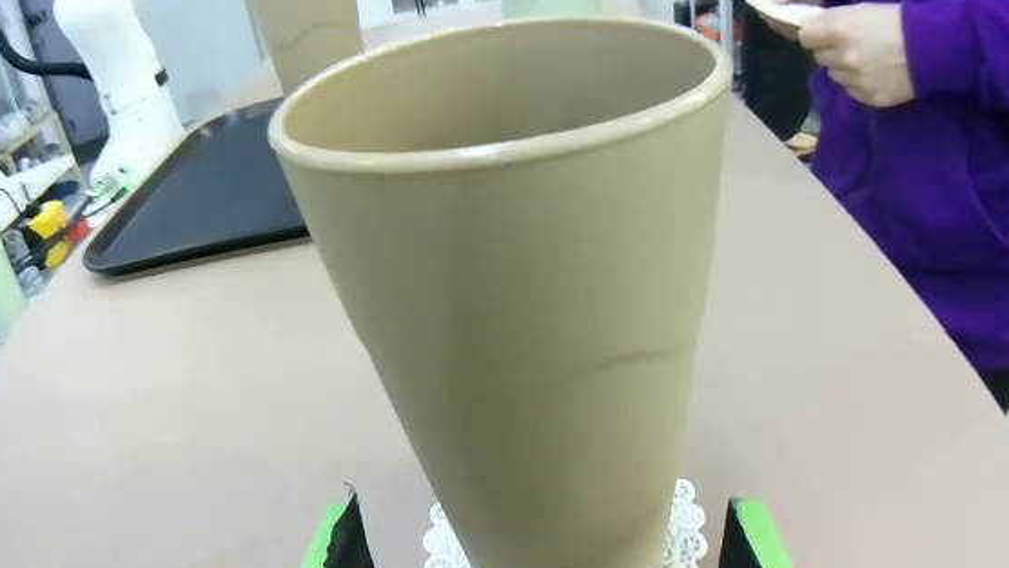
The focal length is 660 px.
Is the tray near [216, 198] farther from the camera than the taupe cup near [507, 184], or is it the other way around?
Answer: the tray
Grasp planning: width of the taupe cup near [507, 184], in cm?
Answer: 7.0 cm
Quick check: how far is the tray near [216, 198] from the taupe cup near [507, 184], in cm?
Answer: 49.5 cm
